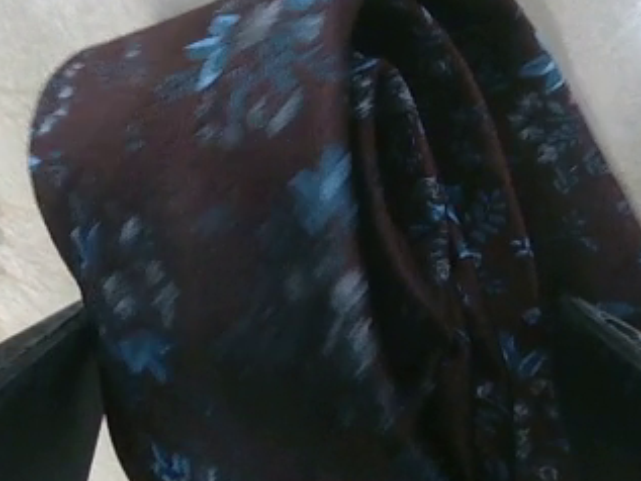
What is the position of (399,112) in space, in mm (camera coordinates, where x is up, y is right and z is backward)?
(18, 11, -112)

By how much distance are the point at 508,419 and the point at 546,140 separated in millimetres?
50

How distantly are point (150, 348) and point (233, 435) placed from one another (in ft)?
0.056

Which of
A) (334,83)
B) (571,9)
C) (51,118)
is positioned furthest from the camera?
(571,9)

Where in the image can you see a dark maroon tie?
[300,265]

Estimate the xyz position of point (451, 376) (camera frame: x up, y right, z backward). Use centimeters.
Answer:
(-1.9, 1.9, -11.4)

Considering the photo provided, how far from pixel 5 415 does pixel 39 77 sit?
0.095 metres

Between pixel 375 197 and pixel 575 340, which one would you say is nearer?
pixel 375 197

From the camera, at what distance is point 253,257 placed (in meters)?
0.105

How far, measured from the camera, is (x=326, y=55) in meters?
0.100

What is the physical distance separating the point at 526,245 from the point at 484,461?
4.4cm

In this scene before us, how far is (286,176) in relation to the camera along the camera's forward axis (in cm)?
10.1

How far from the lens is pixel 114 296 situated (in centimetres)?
11.6

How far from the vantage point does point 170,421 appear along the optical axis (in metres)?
0.117

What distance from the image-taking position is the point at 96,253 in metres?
0.116

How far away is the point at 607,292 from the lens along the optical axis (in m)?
0.147

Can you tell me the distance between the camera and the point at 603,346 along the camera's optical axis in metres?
0.121
